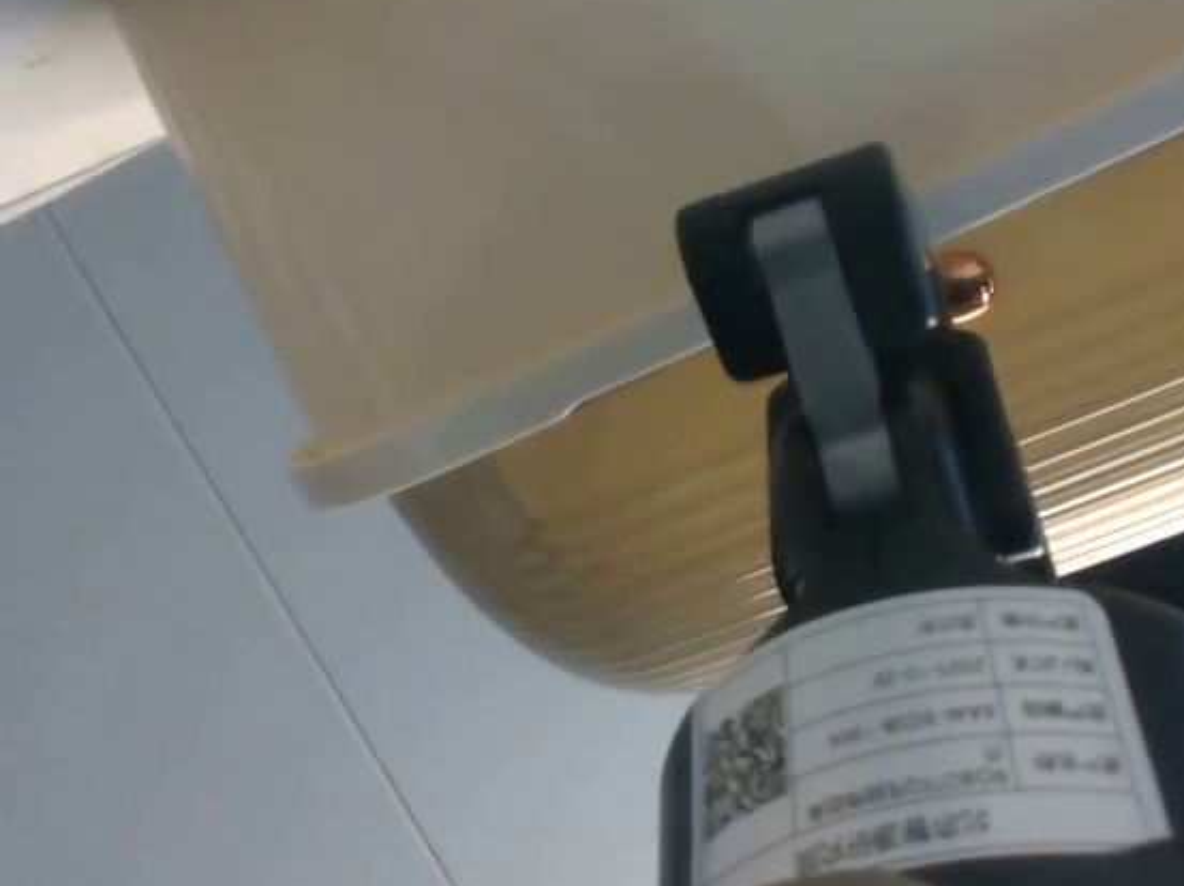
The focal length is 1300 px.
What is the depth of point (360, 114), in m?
0.291
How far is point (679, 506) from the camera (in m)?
0.312
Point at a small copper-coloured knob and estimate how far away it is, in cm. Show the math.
Pixel: (968, 275)
Edge pixels: (960, 252), (977, 316)
Size in the image = √((977 - 960)² + (316 - 252)²) = 66 px
Actual size ≈ 1.4 cm
Distance from the camera = focal length × actual size / size in the image = 1300 × 1.4 / 66 = 27.6 cm
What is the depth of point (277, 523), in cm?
119.5
